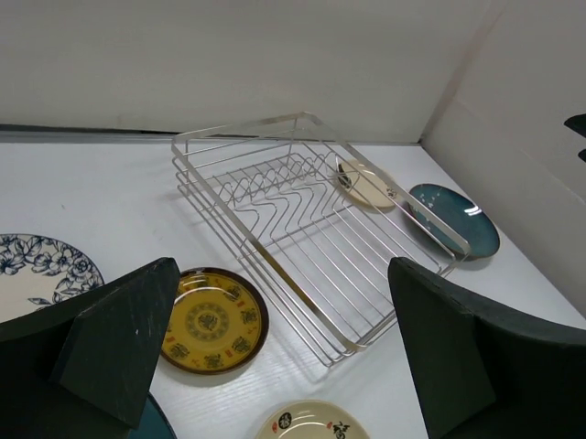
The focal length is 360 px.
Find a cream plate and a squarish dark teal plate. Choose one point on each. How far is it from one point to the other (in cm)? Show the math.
Cream plate: at (363, 187), depth ≈ 78.0 cm
Squarish dark teal plate: at (459, 212), depth ≈ 80.2 cm
Difference across the image ≈ 22.8 cm
Depth difference = 80.2 − 78.0 = 2.2 cm
Straight-line distance = √(difference across the image² + depth difference²) = √(22.8² + 2.2²) = 22.9 cm
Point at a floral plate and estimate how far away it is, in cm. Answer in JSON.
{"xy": [46, 272], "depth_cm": 42.8}
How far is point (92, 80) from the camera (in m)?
0.587
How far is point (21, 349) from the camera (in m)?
0.067
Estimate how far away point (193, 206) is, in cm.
59.3
